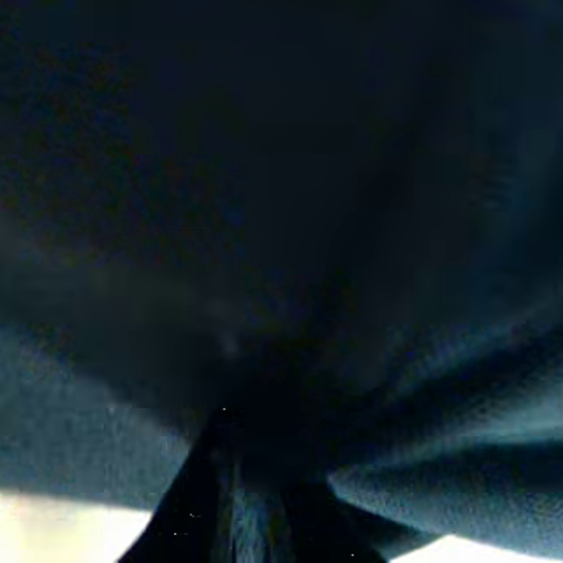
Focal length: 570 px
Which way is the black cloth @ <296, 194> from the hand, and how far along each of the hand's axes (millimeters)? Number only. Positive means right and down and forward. 7, -46, -2
